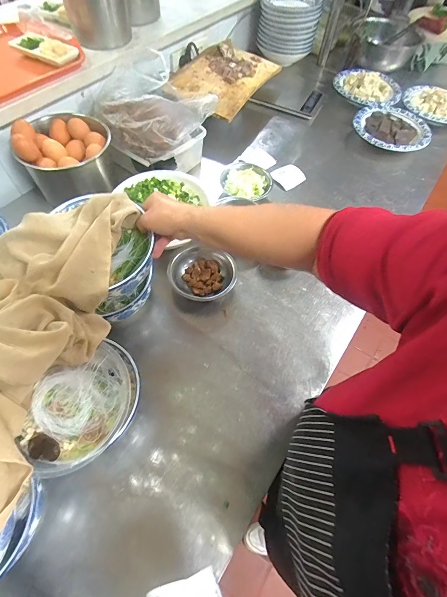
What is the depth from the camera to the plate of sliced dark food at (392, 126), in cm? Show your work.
Opposite edges: (352, 123), (432, 134)
Physical size across the view ≈ 23.9 cm
Size in pixels = √((432 − 352)² + (134 − 123)²) = 81 px
Focal length ≈ 300 px
Depth = focal length × physical size ÷ size in pixels = 300 × 23.9 ÷ 81 = 88.5 cm
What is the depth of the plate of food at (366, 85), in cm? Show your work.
Opposite edges: (333, 87), (400, 87)
Physical size across the view ≈ 22.0 cm
Size in pixels = 400 − 333 = 67 px
Depth = focal length × physical size ÷ size in pixels = 300 × 22.0 ÷ 67 = 98.5 cm
